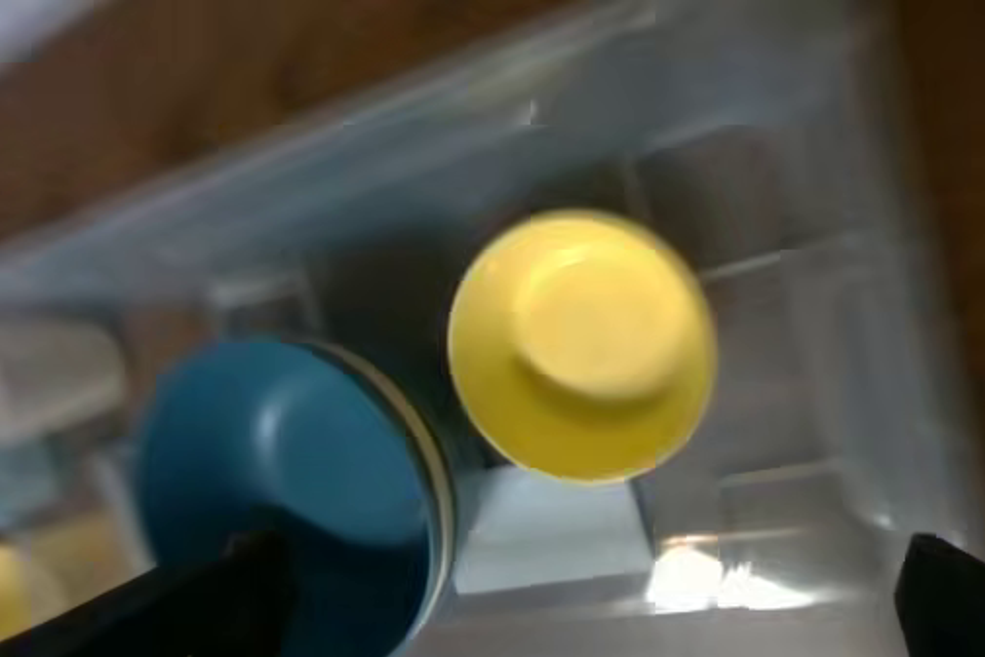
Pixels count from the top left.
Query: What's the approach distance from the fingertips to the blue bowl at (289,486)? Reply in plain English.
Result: Moving straight along its axis, the tool tip reaches the level of the blue bowl at (289,486) after 22.6 centimetres.
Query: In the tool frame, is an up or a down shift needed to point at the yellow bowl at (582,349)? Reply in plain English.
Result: For pointing at the yellow bowl at (582,349), the required vertical shift in the end effector's frame is down.
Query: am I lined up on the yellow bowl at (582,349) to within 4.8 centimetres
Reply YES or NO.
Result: NO
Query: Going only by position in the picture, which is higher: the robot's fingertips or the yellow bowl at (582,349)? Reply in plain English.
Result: In the picture, the yellow bowl at (582,349) appears higher than the robot's fingertips.
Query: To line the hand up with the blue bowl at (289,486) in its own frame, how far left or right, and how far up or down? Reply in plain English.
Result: The alignment correction needed for the blue bowl at (289,486) in the tool frame is 17.4 centimetres to the left and 15.3 centimetres down.
